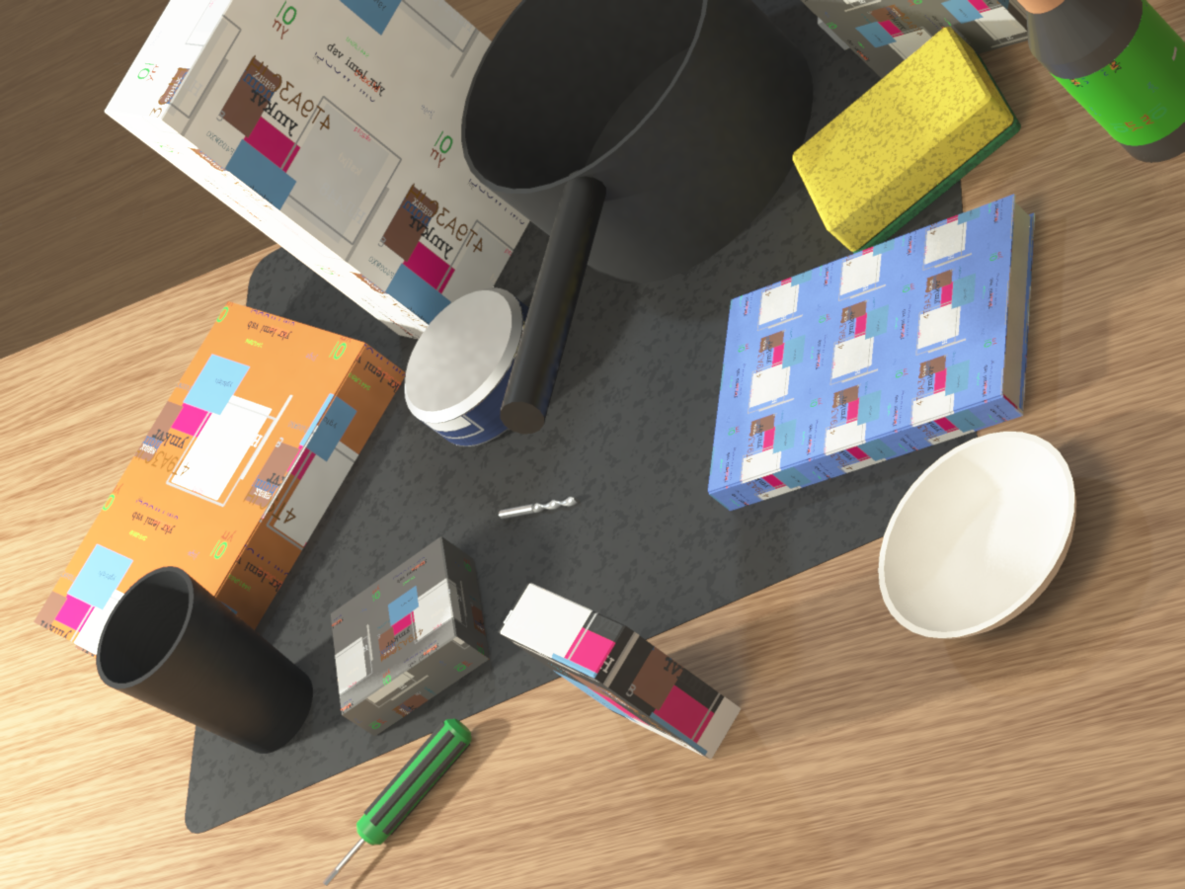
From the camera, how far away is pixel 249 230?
354.0cm

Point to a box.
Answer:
(619, 670)

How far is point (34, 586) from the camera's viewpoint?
6.397 ft

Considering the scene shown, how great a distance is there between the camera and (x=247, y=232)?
354.0 cm

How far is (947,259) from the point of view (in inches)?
59.81

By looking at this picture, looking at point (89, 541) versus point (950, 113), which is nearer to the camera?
point (950, 113)

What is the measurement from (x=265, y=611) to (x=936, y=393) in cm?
47.1

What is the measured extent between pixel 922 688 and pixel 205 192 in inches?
92.32

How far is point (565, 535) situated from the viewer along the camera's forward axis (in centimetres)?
163.3

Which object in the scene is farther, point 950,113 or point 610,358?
point 610,358

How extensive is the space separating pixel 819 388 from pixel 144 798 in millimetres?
482

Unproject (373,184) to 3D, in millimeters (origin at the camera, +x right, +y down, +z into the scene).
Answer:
(-120, -143, 1726)

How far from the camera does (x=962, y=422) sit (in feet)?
4.820

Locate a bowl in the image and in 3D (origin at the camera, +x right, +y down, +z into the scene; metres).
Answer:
(978, 536), at (0.175, 0.042, 1.433)

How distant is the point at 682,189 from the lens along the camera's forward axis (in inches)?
64.40

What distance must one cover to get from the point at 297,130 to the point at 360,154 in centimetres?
4.3

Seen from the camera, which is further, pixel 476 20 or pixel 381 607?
pixel 476 20

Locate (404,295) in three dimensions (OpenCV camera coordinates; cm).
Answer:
(-10.5, -8.3, 175.0)

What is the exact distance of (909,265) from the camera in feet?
5.036
